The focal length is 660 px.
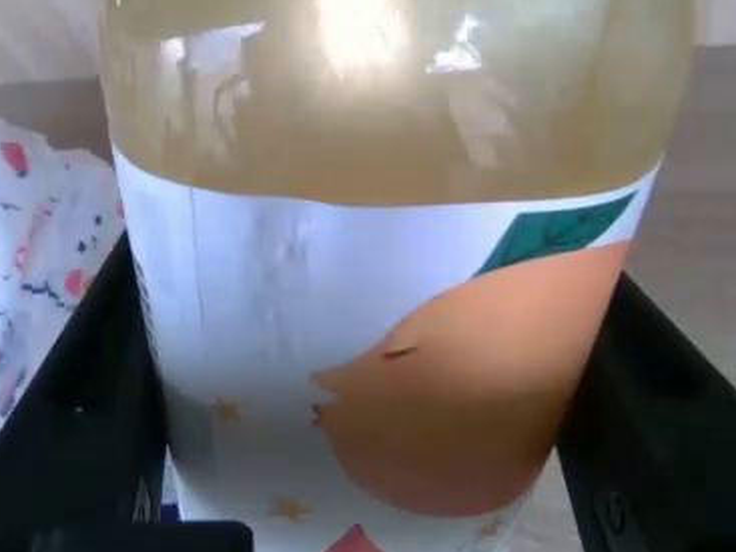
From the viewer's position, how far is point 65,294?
39.5 centimetres

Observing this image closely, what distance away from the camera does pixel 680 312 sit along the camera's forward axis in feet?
1.069

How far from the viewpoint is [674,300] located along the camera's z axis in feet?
1.076

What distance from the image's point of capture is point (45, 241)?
1.261ft

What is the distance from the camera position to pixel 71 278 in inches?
15.67

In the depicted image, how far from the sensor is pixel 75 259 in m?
0.402

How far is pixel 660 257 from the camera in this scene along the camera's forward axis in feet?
1.112

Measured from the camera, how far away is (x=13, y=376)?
1.201 feet
